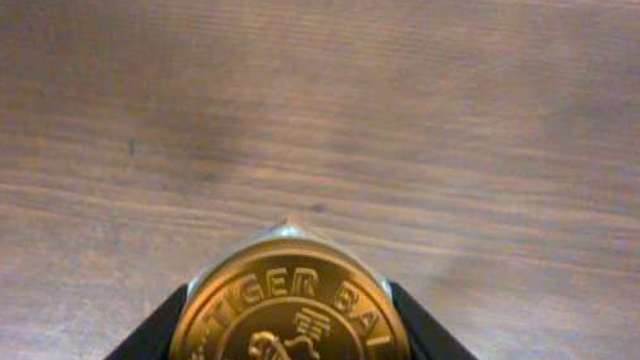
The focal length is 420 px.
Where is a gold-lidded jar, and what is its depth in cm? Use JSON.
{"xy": [290, 323], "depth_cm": 6.9}
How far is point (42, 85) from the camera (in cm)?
16.5
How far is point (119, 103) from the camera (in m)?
0.165
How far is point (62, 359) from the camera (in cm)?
16.4
